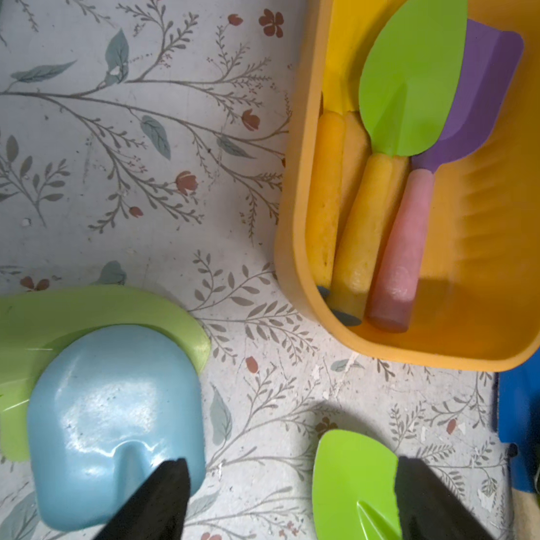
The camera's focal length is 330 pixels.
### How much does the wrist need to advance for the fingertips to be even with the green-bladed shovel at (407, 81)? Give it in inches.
7.0 in from the fingertips.

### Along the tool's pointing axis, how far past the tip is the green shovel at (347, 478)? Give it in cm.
6.6 cm along the approach axis.

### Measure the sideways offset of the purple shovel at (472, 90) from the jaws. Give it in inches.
5.1 in right or so.

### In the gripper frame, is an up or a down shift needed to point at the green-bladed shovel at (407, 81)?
The gripper should go up.

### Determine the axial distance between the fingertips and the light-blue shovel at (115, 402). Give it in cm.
5.3 cm along the approach axis.

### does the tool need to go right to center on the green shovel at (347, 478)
Yes

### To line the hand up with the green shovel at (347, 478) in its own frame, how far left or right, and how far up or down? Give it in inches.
Aligning the claw with the green shovel at (347, 478) in the gripper's frame takes 1.5 in right and 3.8 in down.

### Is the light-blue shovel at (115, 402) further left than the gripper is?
Yes

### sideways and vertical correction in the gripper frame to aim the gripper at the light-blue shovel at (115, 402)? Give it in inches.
The gripper should go 3.2 in left and 1.0 in down.

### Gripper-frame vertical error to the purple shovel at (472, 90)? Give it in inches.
The up/down offset of the purple shovel at (472, 90) from the tool axis, in the gripper's own frame, is 4.0 in up.

